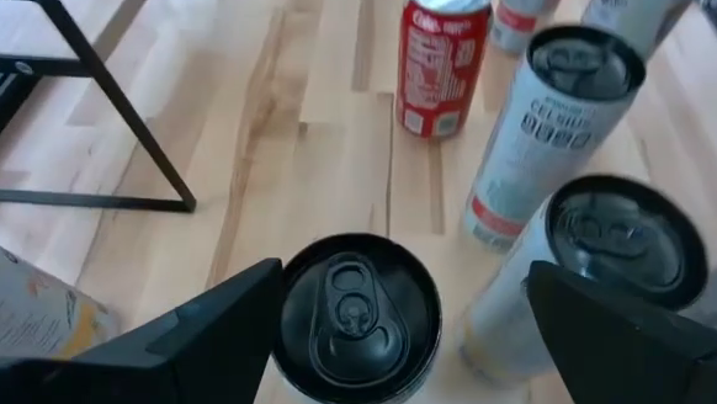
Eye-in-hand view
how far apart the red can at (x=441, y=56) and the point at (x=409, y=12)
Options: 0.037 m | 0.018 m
0.037 m
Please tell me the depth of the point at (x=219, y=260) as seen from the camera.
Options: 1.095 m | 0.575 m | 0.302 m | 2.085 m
0.302 m
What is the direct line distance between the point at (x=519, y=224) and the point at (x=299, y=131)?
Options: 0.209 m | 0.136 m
0.209 m
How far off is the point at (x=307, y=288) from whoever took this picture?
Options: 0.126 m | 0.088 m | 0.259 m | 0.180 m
0.126 m
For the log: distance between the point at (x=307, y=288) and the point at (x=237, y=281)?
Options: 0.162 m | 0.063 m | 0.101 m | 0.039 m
0.039 m
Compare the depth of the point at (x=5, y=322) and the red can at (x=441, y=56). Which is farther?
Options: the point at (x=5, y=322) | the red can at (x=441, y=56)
the red can at (x=441, y=56)
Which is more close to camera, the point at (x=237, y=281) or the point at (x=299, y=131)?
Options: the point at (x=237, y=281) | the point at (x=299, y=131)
the point at (x=237, y=281)
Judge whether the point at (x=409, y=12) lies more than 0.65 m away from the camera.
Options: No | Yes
No
